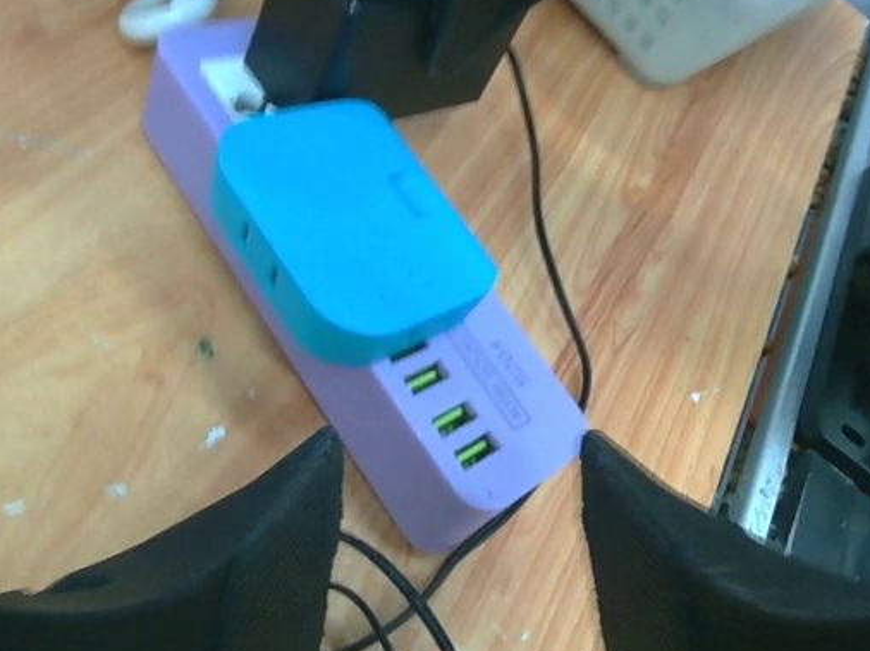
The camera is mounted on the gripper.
Q1. Is the width of the blue adapter at (x=373, y=268) above 4.9 inches?
A1. no

Q2. Checking: how far is the blue adapter at (x=373, y=268) from my camera right now? Roughly is fine. Spell it out.
A2. seven inches

